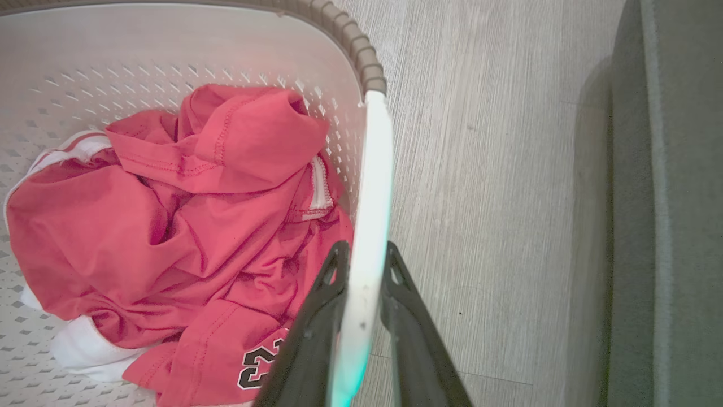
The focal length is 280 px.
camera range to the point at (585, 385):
28.3 centimeters
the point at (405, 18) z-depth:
37.5 centimeters
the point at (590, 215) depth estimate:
31.3 centimeters
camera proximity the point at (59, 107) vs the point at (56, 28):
the point at (56, 28)
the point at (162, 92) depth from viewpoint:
20.9 centimeters
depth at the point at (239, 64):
18.1 centimeters
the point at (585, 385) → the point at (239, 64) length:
43.2 centimeters
